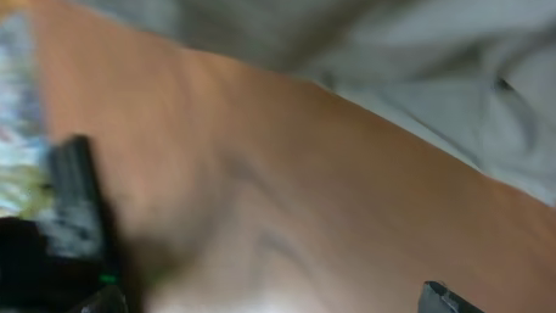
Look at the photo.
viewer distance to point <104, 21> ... 602 millimeters
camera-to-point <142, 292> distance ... 428 millimeters
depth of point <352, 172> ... 412 millimeters
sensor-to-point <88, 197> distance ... 463 millimeters
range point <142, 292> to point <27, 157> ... 823 millimeters
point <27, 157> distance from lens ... 1043 millimeters
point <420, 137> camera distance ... 405 millimeters
